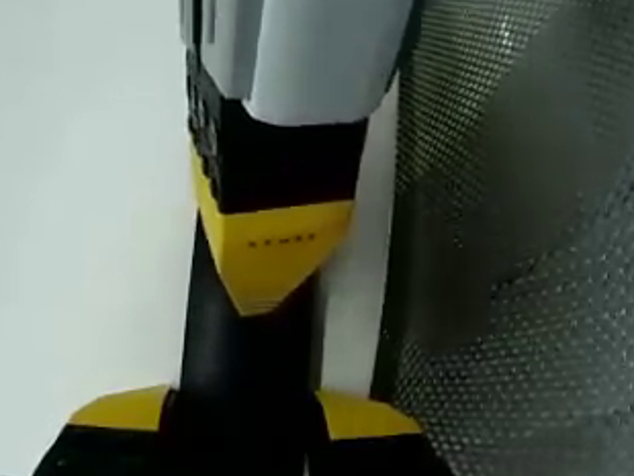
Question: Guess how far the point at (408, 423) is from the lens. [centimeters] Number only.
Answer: 9.9

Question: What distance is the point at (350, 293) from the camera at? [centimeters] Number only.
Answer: 14.5

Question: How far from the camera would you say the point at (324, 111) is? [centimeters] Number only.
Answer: 5.5

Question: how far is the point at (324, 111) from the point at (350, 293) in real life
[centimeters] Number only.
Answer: 9.7

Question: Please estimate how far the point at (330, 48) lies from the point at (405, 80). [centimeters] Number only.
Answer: 14.6

